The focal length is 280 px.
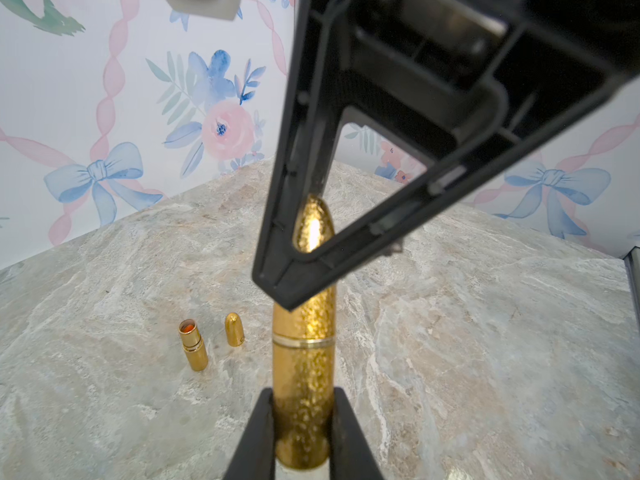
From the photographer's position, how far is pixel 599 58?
0.048 m

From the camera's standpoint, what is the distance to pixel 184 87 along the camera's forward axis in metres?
0.501

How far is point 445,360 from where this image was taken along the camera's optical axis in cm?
31.8

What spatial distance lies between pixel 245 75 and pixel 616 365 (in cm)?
73.0

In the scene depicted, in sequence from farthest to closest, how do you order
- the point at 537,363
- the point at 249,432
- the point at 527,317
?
1. the point at 527,317
2. the point at 537,363
3. the point at 249,432

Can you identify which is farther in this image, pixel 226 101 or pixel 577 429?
pixel 226 101

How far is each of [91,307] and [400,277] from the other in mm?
411

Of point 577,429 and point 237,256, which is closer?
point 577,429

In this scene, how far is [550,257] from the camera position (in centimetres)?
47.0

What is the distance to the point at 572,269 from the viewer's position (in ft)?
1.483

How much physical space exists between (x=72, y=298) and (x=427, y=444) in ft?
1.415

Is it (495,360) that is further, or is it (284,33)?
(284,33)

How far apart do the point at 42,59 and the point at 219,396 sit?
0.457 meters

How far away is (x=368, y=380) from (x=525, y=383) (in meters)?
0.166

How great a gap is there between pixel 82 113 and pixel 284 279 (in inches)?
20.00

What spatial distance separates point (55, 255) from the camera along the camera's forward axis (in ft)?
1.282

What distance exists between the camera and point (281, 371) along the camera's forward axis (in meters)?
0.082

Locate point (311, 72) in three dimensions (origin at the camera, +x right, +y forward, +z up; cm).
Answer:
(-0.2, 6.4, 3.6)

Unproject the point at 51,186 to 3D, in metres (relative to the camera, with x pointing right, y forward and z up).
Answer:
(-0.406, 0.393, 0.075)

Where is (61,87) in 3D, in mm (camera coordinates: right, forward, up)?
(-362, 365, 200)

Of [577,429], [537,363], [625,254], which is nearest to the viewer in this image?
[577,429]

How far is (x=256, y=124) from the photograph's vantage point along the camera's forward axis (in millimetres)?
668

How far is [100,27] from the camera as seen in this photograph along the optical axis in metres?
0.377
